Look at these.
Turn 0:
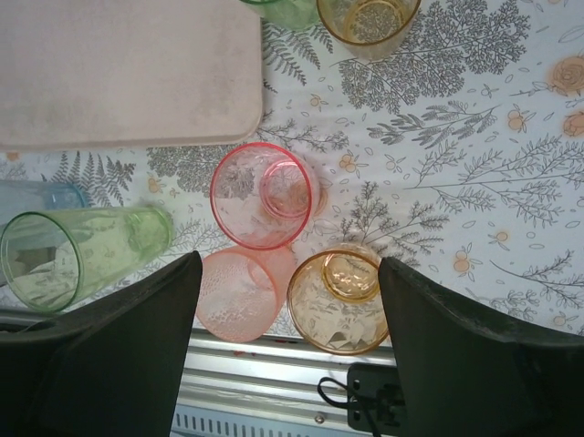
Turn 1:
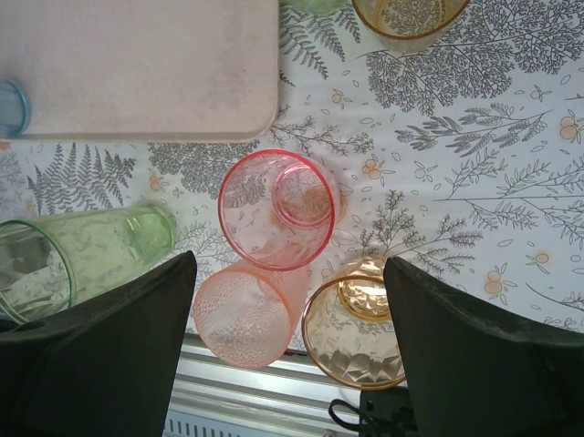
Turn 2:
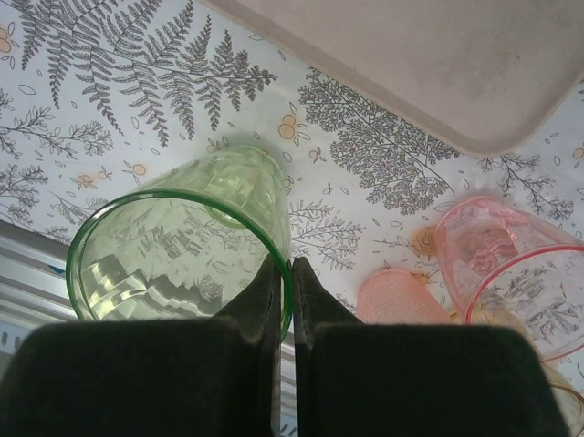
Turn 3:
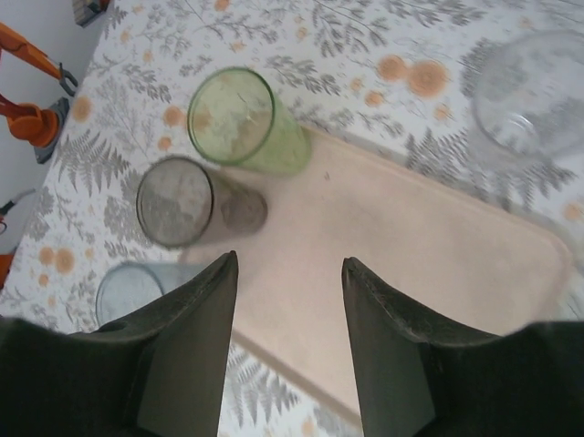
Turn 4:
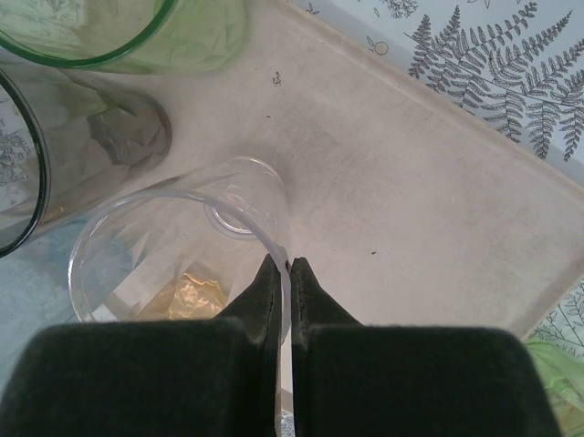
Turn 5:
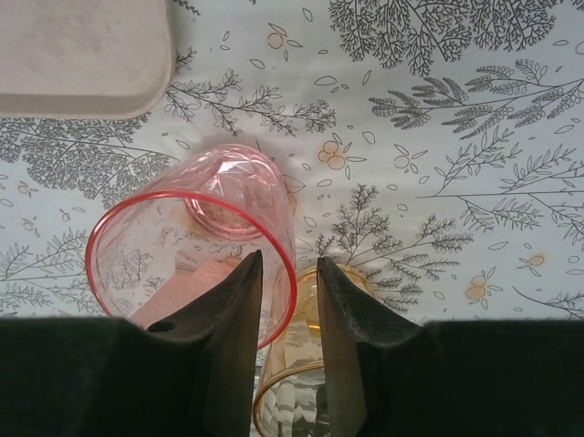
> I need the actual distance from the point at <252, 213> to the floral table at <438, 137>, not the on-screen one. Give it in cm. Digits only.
12.2
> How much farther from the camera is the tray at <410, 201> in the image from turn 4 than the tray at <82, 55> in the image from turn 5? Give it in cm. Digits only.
7.2
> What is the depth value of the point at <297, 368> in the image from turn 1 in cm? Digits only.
36.6
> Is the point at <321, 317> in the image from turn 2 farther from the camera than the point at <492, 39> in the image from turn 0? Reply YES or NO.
NO
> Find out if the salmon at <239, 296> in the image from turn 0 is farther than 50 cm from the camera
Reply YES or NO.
NO
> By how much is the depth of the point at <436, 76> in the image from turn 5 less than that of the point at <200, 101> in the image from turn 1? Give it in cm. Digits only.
15.4
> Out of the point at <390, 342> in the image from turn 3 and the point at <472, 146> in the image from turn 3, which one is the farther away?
point at <472, 146> in the image from turn 3
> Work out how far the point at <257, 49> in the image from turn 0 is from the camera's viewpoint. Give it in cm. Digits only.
34.6
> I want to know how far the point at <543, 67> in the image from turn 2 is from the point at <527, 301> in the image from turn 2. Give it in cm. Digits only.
19.3
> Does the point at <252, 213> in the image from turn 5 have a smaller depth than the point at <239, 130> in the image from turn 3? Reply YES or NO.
YES
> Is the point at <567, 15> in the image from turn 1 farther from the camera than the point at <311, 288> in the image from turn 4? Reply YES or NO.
YES
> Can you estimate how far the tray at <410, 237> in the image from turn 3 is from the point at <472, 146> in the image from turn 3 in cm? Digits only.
11.2
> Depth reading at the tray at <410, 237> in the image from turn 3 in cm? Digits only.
37.8
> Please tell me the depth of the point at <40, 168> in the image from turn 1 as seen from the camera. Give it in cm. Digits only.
41.1
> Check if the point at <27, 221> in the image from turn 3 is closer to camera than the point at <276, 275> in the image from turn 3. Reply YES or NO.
NO
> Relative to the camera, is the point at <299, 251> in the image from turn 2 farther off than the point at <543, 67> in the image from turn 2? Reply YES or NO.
YES
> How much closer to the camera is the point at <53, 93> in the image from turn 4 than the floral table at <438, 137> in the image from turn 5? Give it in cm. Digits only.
6.2
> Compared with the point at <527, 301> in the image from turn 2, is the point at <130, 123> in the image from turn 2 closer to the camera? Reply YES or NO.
YES
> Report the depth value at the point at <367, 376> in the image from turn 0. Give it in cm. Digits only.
36.3
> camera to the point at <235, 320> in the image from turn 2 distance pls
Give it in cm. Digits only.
8.1
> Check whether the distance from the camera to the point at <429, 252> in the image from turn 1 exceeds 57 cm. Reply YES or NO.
NO
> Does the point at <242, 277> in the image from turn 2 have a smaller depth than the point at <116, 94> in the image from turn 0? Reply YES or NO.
YES
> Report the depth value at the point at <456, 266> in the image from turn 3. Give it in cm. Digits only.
36.2
